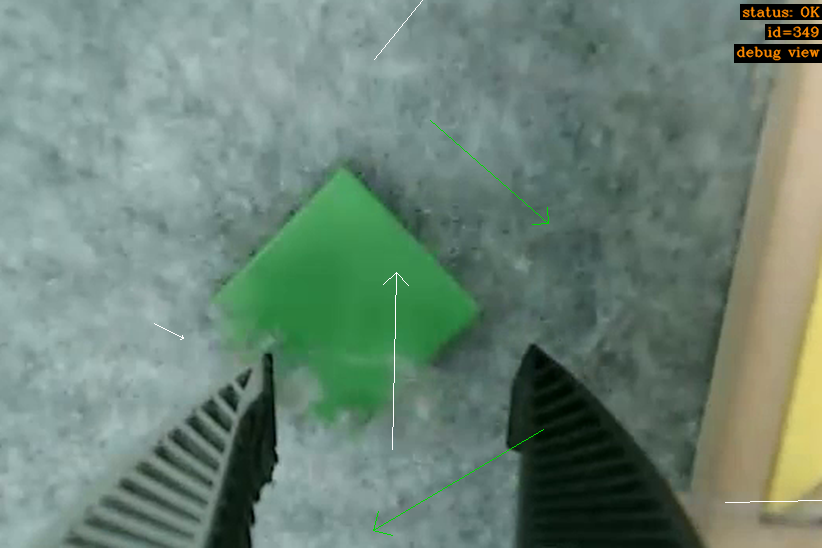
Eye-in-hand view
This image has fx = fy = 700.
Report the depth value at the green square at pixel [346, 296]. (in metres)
0.131 m

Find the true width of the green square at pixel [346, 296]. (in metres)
0.034 m

